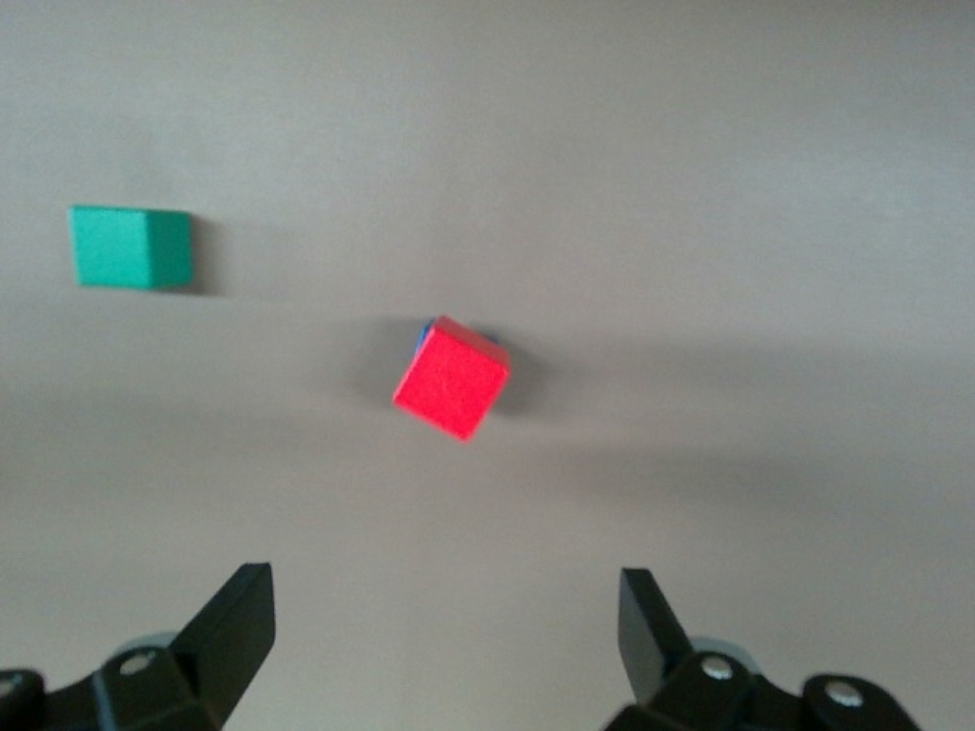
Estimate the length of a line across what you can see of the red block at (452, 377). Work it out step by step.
True size ≈ 5.2 cm
Opposite edges: (415, 357), (494, 400)
Apparent size = √((494 - 415)² + (400 - 357)²) = 90 px
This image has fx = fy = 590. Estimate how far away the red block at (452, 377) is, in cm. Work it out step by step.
Distance = focal length · true size / apparent size = 590 · 5.2 / 90 = 34.1 cm
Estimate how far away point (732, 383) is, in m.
0.416
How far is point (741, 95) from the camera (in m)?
0.375
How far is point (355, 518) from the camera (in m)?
0.448
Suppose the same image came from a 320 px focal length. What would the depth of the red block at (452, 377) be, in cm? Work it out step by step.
Distance = focal length · true size / apparent size = 320 · 5.2 / 90 = 18.5 cm
